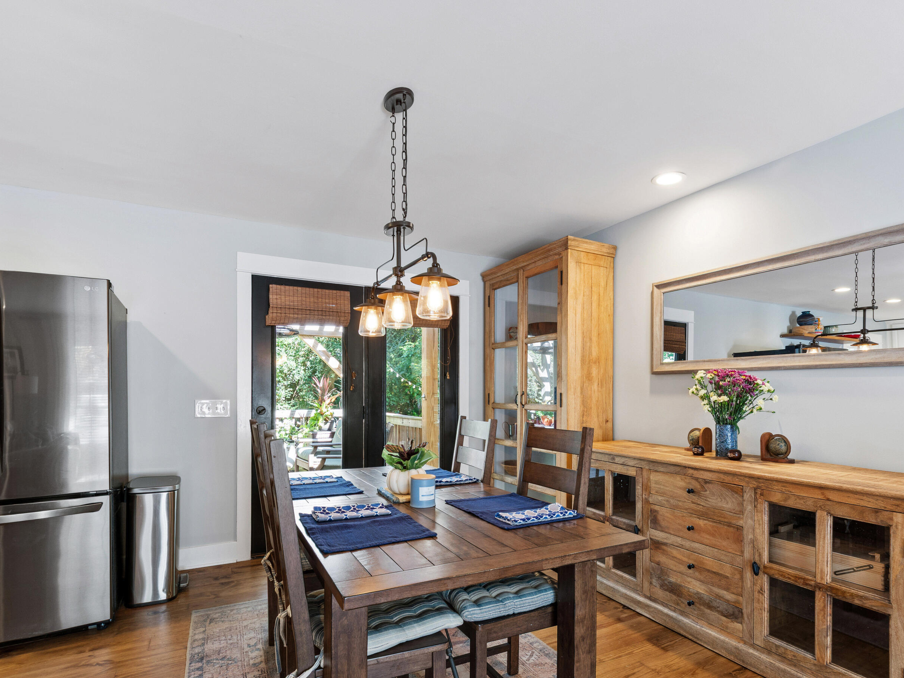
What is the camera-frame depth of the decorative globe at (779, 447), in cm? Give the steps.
Edge pixels: (760, 447), (790, 447)
Real size parallel to the image plane ≈ 15.3 cm
Size in pixels = 790 - 760 = 30 px
Focal length ≈ 470 px
Distance = focal length × real size / size in pixels = 470 × 15.3 / 30 = 239.7 cm
